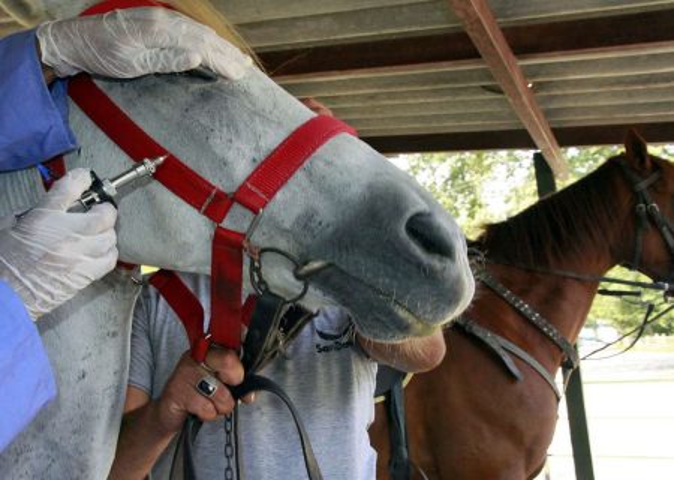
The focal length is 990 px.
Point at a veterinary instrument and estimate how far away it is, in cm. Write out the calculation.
Position in the image: (114, 185)
Edge pixels: (68, 210), (167, 156)
Span in pixels = √((167 - 68)² + (210 - 156)²) = 113 px
Physical span ≈ 11.5 cm
Depth = focal length × physical span / span in pixels = 990 × 11.5 / 113 = 100.8 cm
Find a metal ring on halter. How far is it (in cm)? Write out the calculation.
Position in the image: (261, 279)
Edge pixels: (250, 263), (307, 288)
Span in pixels = √((307 - 250)² + (288 - 263)²) = 62 px
Physical span ≈ 6.6 cm
Depth = focal length × physical span / span in pixels = 990 × 6.6 / 62 = 105.4 cm
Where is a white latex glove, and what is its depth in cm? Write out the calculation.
Position in the image: (137, 45)
Edge pixels: (39, 41), (249, 57)
Span in pixels = √((249 - 39)² + (57 - 41)²) = 211 px
Physical span ≈ 21.8 cm
Depth = focal length × physical span / span in pixels = 990 × 21.8 / 211 = 102.3 cm
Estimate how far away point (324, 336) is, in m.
1.352
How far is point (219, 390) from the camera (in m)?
1.146
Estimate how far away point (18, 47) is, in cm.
103.1
